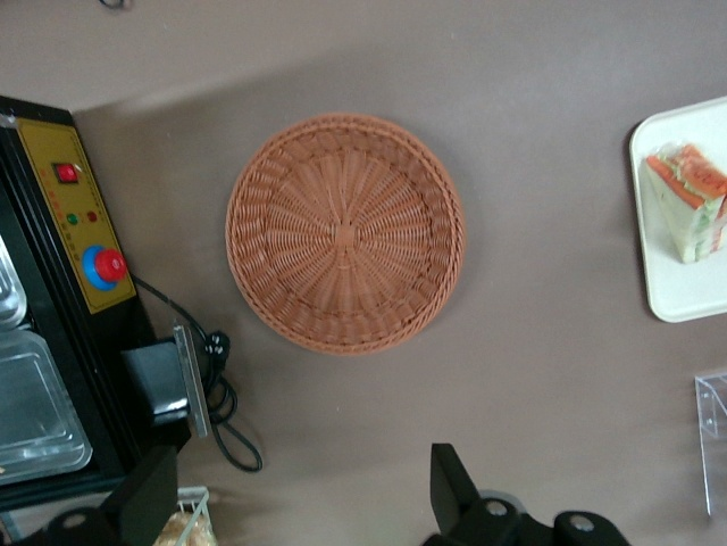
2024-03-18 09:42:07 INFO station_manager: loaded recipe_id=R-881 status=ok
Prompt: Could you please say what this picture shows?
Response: A round woven basket sits on a grey-beige surface, with a black machine on the left and a white tray of wrapped food on the right.

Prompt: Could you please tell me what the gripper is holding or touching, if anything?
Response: Nothing, it appears empty.

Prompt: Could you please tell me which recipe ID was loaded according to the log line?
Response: The loaded recipe ID was R-881.

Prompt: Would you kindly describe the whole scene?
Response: An empty round wicker basket lies near the middle of a plain grey-beige surface. To the left is a black machine with a yellow control panel, a red button and a coiled black cable, while a white tray holding a wrapped sandwich is at the right. Black gripper parts show along the bottom edge, and a clear plastic item is partly visible at the lower right.

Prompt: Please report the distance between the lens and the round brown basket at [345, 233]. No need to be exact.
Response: 569 mm

